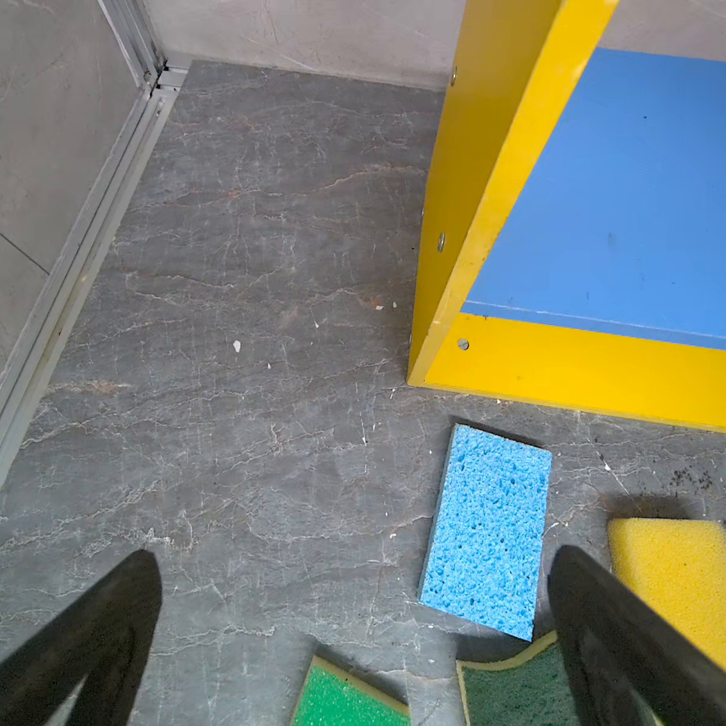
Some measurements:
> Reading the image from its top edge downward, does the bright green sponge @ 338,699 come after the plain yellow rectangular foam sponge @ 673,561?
yes
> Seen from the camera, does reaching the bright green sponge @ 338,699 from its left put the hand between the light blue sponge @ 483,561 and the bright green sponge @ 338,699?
no
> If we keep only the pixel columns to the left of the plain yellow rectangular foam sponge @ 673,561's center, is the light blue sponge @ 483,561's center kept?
yes
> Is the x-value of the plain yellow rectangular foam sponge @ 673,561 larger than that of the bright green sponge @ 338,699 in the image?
yes
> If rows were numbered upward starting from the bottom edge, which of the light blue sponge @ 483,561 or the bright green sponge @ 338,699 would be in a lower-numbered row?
the bright green sponge
